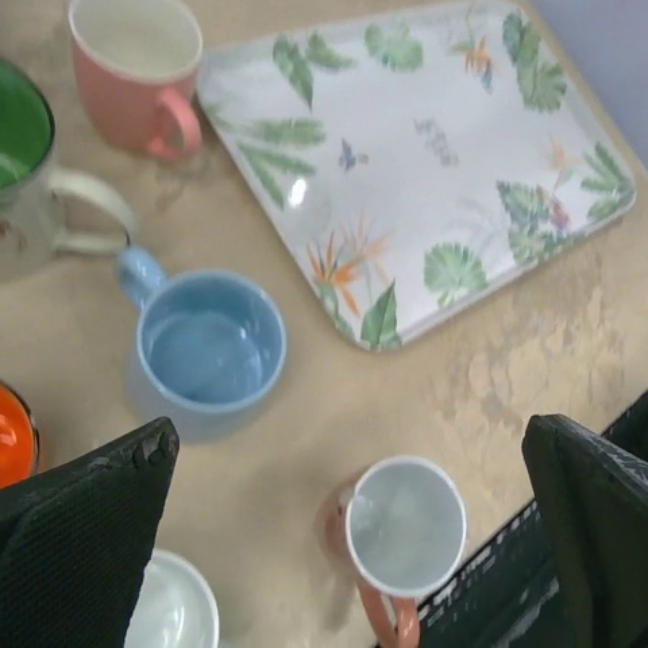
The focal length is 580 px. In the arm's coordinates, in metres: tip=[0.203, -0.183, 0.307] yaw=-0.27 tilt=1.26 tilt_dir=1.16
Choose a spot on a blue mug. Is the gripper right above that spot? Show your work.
Blue mug: at (207, 358)
Going straight down, the gripper lands at: (204, 520)
Offset right in the picture ≈ -0.013 m
Offset up in the picture ≈ 0.112 m
Picture right, in the arm's axes = (cos(yaw), sin(yaw)) = (cos(-0.27), sin(-0.27)) = (0.964, -0.267)
Picture up, in the arm's axes = (-sin(yaw), cos(yaw)) = (0.267, 0.964)
Move = offset right × picture right + offset up × picture up = -0.013 × (0.964, -0.267) + 0.112 × (0.267, 0.964) = (0.017, 0.111) m
Target = tip + move = (0.203, -0.183) + (0.017, 0.111) = (0.220, -0.072) m
Distance to move = √(0.017² + 0.111²) = 0.112 m
Lined up (within 0.02 m)? 0.112 ≥ 0.02, so no
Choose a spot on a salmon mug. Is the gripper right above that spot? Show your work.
Salmon mug: at (390, 513)
Going straight down, the gripper lands at: (204, 520)
Offset right in the picture ≈ 0.130 m
Offset up in the picture ≈ 0.008 m
Picture right, in the arm's axes = (cos(yaw), sin(yaw)) = (cos(-0.27), sin(-0.27)) = (0.964, -0.267)
Picture up, in the arm's axes = (-sin(yaw), cos(yaw)) = (0.267, 0.964)
Move = offset right × picture right + offset up × picture up = 0.130 × (0.964, -0.267) + 0.008 × (0.267, 0.964) = (0.127, -0.027) m
Target = tip + move = (0.203, -0.183) + (0.127, -0.027) = (0.330, -0.210) m
Distance to move = √(0.127² + (-0.027)²) = 0.130 m
Lined up (within 0.02 m)? 0.130 ≥ 0.02, so no
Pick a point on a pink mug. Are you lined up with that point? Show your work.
Pink mug: at (135, 37)
Going straight down, the gripper lands at: (204, 520)
Offset right in the picture ≈ -0.101 m
Offset up in the picture ≈ 0.320 m
Picture right, in the arm's axes = (cos(yaw), sin(yaw)) = (cos(-0.27), sin(-0.27)) = (0.964, -0.267)
Picture up, in the arm's axes = (-sin(yaw), cos(yaw)) = (0.267, 0.964)
Move = offset right × picture right + offset up × picture up = -0.101 × (0.964, -0.267) + 0.320 × (0.267, 0.964) = (-0.012, 0.335) m
Target = tip + move = (0.203, -0.183) + (-0.012, 0.335) = (0.191, 0.152) m
Distance to move = √((-0.012)² + 0.335²) = 0.335 m
Lined up (within 0.02 m)? 0.335 ≥ 0.02, so no
